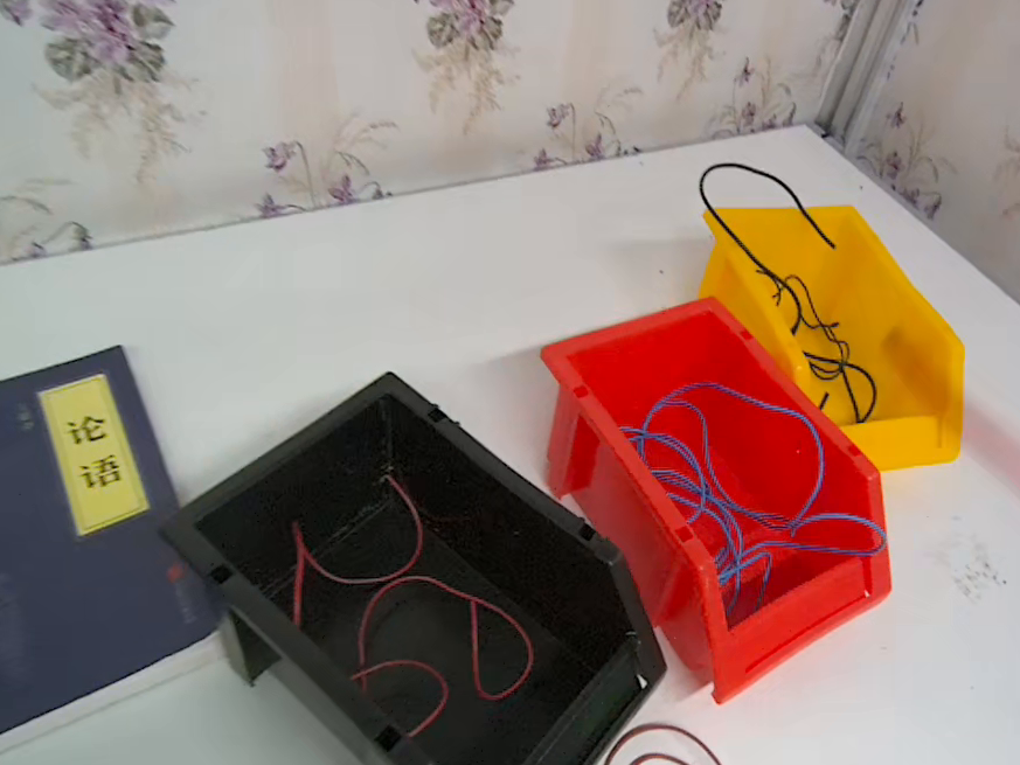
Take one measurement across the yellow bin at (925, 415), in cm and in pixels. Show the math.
Real span ≈ 19.8 cm
Edges: (733, 209), (961, 430)
Span in pixels = √((961 − 733)² + (430 − 209)²) = 318 px
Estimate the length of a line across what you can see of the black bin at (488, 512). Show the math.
Real span ≈ 18.5 cm
Edges: (234, 475), (595, 760)
Span in pixels = √((595 − 234)² + (760 − 475)²) = 460 px
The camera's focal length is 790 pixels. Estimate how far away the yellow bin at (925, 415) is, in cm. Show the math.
Depth = focal length × real span ÷ span in pixels = 790 × 19.8 ÷ 318 = 49.2 cm
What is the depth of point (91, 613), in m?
0.343
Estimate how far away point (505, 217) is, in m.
0.603
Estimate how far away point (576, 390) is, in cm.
39.2
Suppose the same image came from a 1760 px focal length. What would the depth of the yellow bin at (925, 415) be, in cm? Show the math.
Depth = focal length × real span ÷ span in pixels = 1760 × 19.8 ÷ 318 = 109.6 cm
